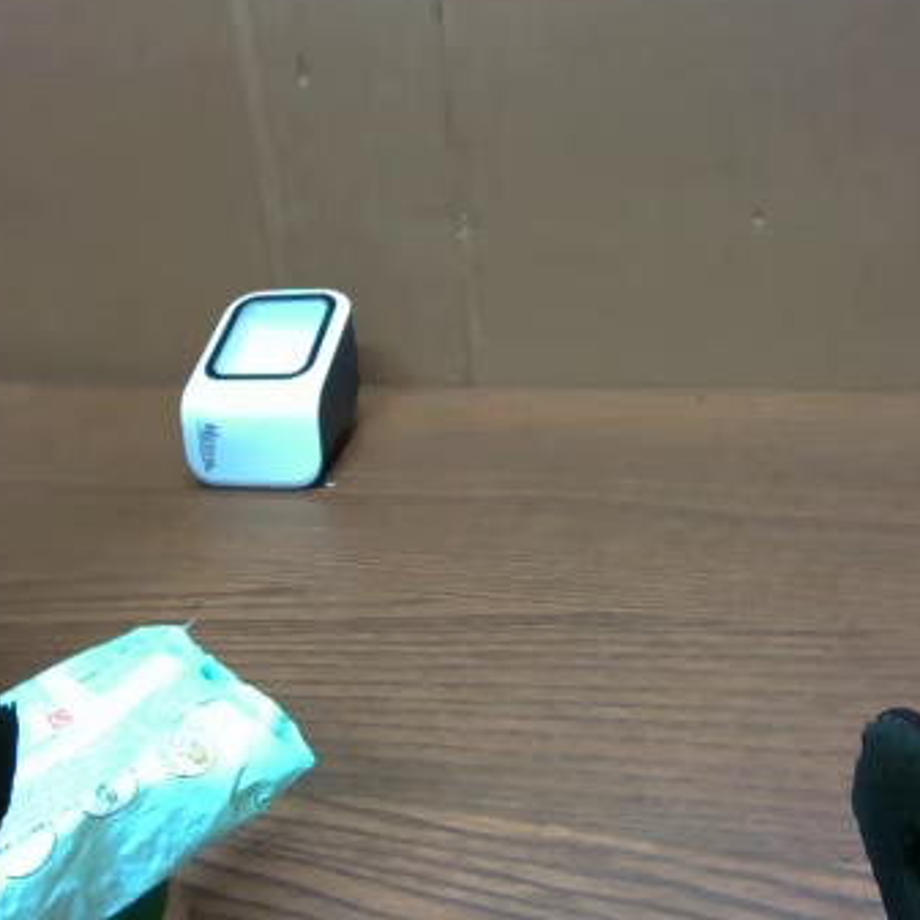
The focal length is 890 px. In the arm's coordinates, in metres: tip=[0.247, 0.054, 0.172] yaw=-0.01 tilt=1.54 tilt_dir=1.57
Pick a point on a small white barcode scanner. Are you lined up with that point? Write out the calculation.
Small white barcode scanner: pixel (271, 391)
Spot straight below the gripper: below the image
Gap right in the image: about -0.114 m
Gap up in the image: about 0.406 m
Image right, in the arm's axes = (cos(yaw), sin(yaw)) = (cos(-0.01), sin(-0.01)) = (1.000, -0.010)
Image up, in the arm's axes = (-sin(yaw), cos(yaw)) = (0.010, 1.000)
Move = gap right * image right + gap up * image up = -0.114 * (1.000, -0.010) + 0.406 * (0.010, 1.000) = (-0.110, 0.407) m
New position = tip + move = (0.247, 0.054) + (-0.110, 0.407) = (0.137, 0.461) m
Length of the move = sqrt((-0.110)^2 + 0.407^2) = 0.422 m
Lined up (within 0.02 m)? 0.422 >= 0.02, so no
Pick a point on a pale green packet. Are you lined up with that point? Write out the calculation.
Pale green packet: pixel (162, 752)
Spot straight below the gripper: below the image
Gap right in the image: about -0.076 m
Gap up in the image: about 0.087 m
Image right, in the arm's axes = (cos(yaw), sin(yaw)) = (cos(-0.01), sin(-0.01)) = (1.000, -0.010)
Image up, in the arm's axes = (-sin(yaw), cos(yaw)) = (0.010, 1.000)
Move = gap right * image right + gap up * image up = -0.076 * (1.000, -0.010) + 0.087 * (0.010, 1.000) = (-0.075, 0.088) m
New position = tip + move = (0.247, 0.054) + (-0.075, 0.088) = (0.172, 0.142) m
Length of the move = sqrt((-0.075)^2 + 0.088^2) = 0.116 m
Lined up (within 0.02 m)? 0.116 >= 0.02, so no
